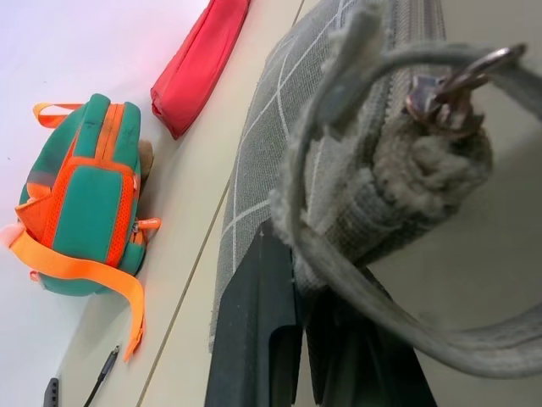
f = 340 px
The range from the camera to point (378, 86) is 6.3 cm.
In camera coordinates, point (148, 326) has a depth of 28.1 cm.
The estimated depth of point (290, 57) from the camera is 13.8 cm.
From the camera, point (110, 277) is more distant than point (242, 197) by 19.3 cm.
